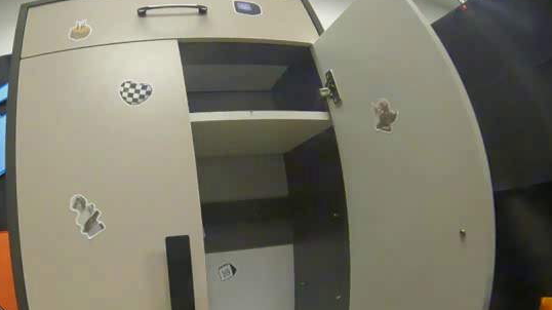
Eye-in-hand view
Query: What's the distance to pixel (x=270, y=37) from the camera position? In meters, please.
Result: Approximately 0.535 m
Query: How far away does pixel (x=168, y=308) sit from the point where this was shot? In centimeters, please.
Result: Approximately 35.7 cm
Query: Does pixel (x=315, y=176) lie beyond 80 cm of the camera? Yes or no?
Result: No
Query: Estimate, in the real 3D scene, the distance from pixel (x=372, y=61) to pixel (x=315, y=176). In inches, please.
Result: Approximately 11.4 in
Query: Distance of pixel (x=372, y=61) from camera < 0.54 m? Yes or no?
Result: Yes
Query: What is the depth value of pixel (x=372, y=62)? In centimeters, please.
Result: Approximately 41.1 cm
